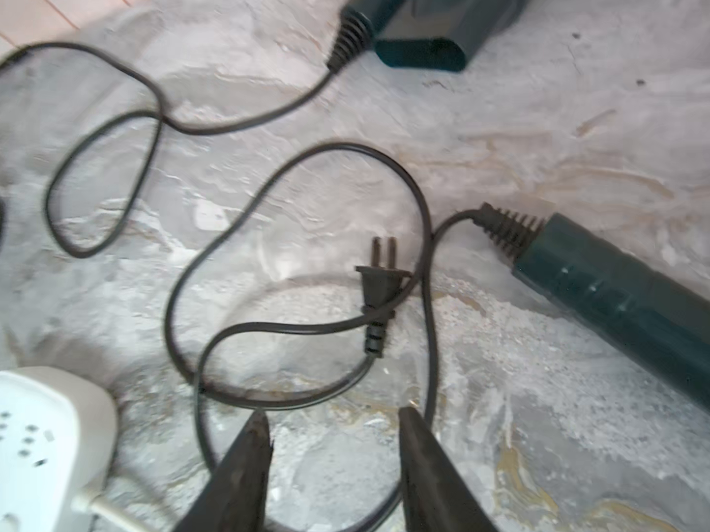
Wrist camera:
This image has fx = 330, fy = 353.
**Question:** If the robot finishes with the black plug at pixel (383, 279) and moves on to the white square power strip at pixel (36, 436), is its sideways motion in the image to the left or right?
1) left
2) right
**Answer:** 1)

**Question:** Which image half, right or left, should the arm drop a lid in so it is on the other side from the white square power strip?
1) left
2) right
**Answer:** 2)

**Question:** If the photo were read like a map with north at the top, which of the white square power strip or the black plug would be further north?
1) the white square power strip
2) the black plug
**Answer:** 2)

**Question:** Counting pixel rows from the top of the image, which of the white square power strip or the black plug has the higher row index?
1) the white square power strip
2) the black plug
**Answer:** 1)

